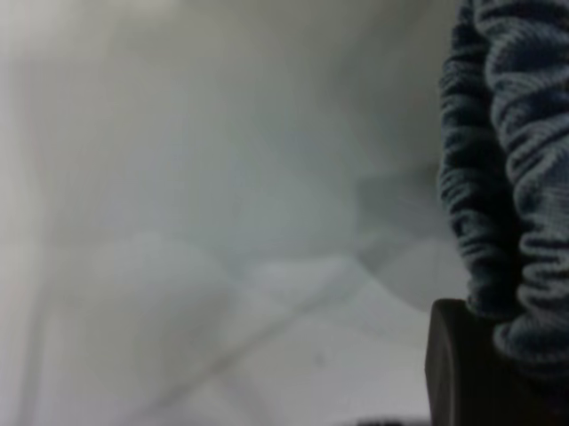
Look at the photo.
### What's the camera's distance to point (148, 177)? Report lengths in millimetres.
About 166 millimetres.

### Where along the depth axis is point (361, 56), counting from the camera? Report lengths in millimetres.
That's 157 millimetres.

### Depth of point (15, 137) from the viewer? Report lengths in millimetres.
I'd say 153 millimetres.

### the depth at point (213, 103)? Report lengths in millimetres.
It's roughly 158 millimetres from the lens.

